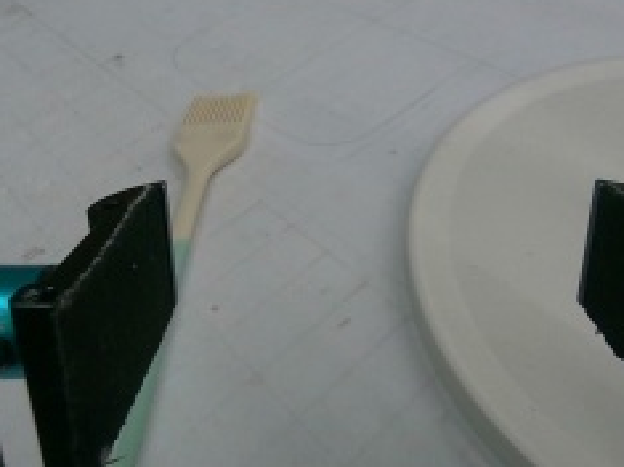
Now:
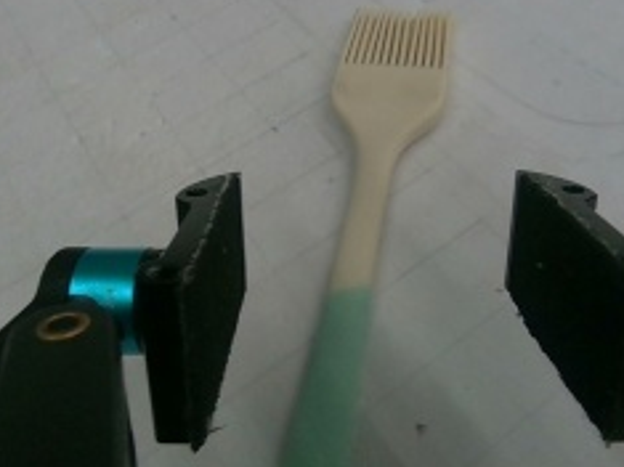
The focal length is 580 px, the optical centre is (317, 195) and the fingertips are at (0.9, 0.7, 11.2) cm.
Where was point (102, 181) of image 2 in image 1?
[24, 211]
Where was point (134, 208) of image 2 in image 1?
[45, 223]
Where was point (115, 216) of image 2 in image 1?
[32, 228]
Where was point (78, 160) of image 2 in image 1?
[7, 201]
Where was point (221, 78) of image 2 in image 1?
[106, 145]
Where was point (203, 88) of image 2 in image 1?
[93, 152]
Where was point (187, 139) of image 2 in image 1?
[82, 181]
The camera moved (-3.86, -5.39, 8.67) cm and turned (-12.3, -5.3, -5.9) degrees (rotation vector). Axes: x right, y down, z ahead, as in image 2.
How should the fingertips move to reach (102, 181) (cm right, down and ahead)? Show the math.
In image 1: (24, 211)
Lens distortion: small
Without the rotation = (24, 211) rotated by (12.3, 5.3, 5.9) degrees = (89, 60)
Disparity in y = 60 − 181 = -121 px
Pixels from centre = 60 − 195 = -135 px
Depth = (focal length × move down − pixels from centre × move ahead) ÷ disparity = (580 × (-5.39) − (-135) × 8.67) ÷ (-121) = (-3126.2 − (-1170.45)) ÷ (-121) = -1955.75 ÷ (-121) = 16.2 cm
Right of the camera = (x − centre x) × depth ÷ focal length = (102 − 317) × 16.2 ÷ 580 = -6.0 cm
Down from the camera = (y − centre y) × depth ÷ focal length = (181 − 195) × 16.2 ÷ 580 = -0.4 cm
From the fingertips = (right, down, depth) − fingertips = (-6.0, -0.4, 16.2) − (0.9, 0.7, 11.2) = (-6.9, -1.1, 5.0) cm
Between the fingers? no
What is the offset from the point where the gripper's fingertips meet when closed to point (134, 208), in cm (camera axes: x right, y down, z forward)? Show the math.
In image 1: (45, 223)
Lens distortion: small
Without the rotation = (45, 223) rotated by (12.3, 5.3, 5.9) degrees = (109, 74)
Disparity in y = 74 − 208 = -134 px
Pixels from centre = 74 − 195 = -121 px
Depth = (focal length × move down − pixels from centre × move ahead) ÷ disparity = (580 × (-5.39) − (-121) × 8.67) ÷ (-134) = (-3126.2 − (-1049.07)) ÷ (-134) = -2077.13 ÷ (-134) = 15.5 cm
Right of the camera = (x − centre x) × depth ÷ focal length = (134 − 317) × 15.5 ÷ 580 = -4.9 cm
Down from the camera = (y − centre y) × depth ÷ focal length = (208 − 195) × 15.5 ÷ 580 = 0.3 cm
From the fingertips = (right, down, depth) − fingertips = (-4.9, 0.3, 15.5) − (0.9, 0.7, 11.2) = (-5.8, -0.4, 4.3) cm
Between the fingers? no
